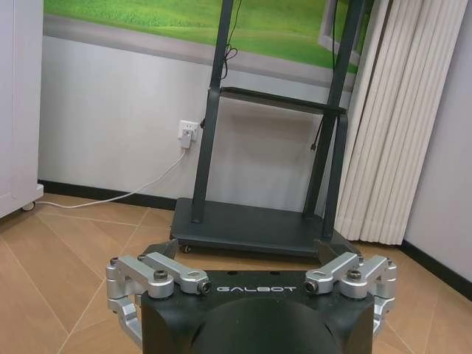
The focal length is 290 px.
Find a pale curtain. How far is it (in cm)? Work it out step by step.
Position in the image: (391, 125)
Endpoints: (355, 105), (433, 126)
Apparent size = sqrt((433 - 355)^2 + (126 - 105)^2) = 81 px
Real size ≈ 36.8 cm
Depth = focal length * real size / apparent size = 290 * 36.8 / 81 = 131.8 cm
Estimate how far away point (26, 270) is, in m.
0.78
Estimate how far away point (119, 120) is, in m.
1.30
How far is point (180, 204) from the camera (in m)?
1.24
